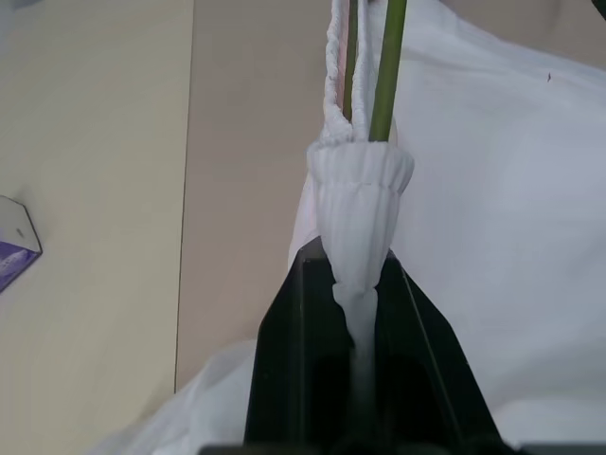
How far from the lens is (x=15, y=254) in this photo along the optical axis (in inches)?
14.01

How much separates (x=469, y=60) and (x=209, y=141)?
225 mm

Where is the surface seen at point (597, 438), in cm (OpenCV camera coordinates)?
(14.1, 9.9, 17.4)

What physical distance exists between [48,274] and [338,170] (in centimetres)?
37.5

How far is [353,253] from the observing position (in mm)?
64

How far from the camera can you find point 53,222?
14.65 inches

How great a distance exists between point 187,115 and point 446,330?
355 mm

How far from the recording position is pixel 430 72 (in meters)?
0.291

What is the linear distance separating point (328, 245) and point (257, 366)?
0.024 meters

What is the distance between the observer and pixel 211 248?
286 mm

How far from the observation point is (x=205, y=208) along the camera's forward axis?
0.305 meters

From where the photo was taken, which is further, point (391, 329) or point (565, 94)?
point (565, 94)

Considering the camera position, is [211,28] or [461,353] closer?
[461,353]

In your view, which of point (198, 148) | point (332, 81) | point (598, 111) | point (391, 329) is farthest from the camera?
point (198, 148)

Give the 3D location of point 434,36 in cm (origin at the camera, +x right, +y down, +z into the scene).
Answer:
(10.9, -15.9, 30.2)

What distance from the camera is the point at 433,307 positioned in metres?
0.066

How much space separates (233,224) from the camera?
288 mm

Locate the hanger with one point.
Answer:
(386, 76)
